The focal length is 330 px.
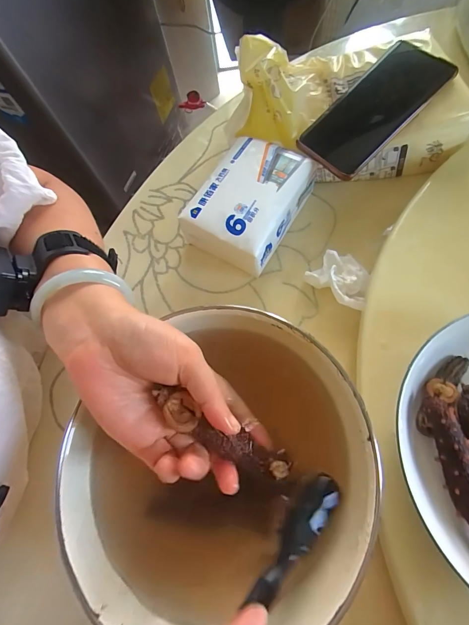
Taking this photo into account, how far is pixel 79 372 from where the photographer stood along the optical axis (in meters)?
0.217

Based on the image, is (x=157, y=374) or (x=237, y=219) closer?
(x=157, y=374)

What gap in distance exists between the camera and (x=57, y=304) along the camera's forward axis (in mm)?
233

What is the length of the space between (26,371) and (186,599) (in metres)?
0.207

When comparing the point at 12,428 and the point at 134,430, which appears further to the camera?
the point at 12,428

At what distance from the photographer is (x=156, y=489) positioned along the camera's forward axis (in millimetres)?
276

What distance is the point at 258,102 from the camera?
328 mm

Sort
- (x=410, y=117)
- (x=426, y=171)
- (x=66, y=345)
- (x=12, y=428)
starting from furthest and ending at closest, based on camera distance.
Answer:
(x=426, y=171)
(x=410, y=117)
(x=12, y=428)
(x=66, y=345)

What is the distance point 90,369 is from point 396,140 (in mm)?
339

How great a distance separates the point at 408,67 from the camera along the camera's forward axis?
0.294 m

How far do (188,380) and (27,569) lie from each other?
0.225 m

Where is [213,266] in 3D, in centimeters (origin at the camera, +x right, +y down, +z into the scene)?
(-2.1, -5.5, 35.7)

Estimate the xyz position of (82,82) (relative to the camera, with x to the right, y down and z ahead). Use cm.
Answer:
(-54.1, -83.5, 108.7)

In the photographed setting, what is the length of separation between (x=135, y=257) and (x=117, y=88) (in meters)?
1.017

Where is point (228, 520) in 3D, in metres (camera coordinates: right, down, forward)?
(-0.003, 0.151, 0.271)

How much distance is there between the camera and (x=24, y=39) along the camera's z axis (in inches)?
40.39

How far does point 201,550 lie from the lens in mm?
260

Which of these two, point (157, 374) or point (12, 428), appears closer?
point (157, 374)

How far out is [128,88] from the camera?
1.022m

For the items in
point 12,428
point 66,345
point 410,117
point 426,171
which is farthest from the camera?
point 426,171

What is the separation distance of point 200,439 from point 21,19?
1459mm

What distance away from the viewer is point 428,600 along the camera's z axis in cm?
23.2

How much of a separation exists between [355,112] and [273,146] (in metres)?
0.092
